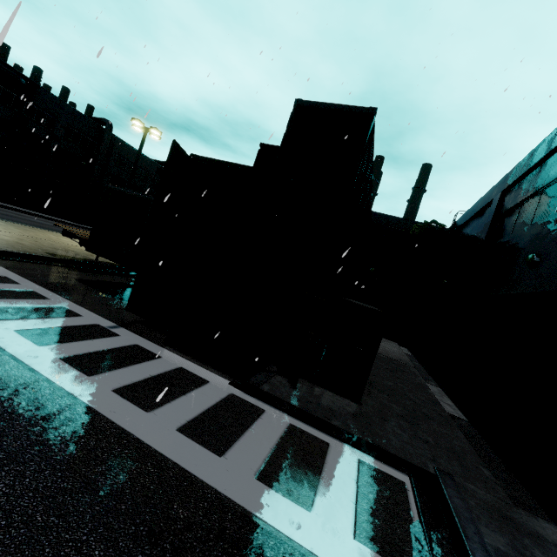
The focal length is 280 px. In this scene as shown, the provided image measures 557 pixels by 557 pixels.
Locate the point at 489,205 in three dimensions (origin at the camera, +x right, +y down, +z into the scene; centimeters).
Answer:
(1193, -411, 1574)

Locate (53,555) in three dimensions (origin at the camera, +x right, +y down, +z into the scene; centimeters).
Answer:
(-187, 230, 231)

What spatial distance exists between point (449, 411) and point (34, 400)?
37.6 ft

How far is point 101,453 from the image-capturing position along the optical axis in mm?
3443

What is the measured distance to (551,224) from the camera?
8898mm

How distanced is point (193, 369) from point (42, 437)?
335cm

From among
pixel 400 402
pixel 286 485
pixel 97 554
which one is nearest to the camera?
pixel 97 554

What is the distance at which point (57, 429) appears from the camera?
359cm

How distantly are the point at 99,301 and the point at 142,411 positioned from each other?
20.9 ft

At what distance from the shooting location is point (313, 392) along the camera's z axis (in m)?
6.97

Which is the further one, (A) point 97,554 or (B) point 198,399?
(B) point 198,399

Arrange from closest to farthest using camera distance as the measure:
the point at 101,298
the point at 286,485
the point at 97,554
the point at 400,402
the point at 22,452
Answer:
1. the point at 97,554
2. the point at 22,452
3. the point at 286,485
4. the point at 400,402
5. the point at 101,298

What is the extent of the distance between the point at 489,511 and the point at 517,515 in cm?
61

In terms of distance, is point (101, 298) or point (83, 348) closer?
point (83, 348)

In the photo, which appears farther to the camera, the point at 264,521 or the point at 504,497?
the point at 504,497

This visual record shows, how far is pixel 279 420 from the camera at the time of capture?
18.4ft

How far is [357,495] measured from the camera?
4.21m

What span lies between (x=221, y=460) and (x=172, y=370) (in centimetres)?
278

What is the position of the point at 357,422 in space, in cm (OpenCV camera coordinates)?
(173, 316, 612)

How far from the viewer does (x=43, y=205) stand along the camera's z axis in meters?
38.1

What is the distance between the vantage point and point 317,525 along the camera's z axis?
3.46 m

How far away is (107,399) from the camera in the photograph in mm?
4492

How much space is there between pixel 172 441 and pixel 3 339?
3977 mm
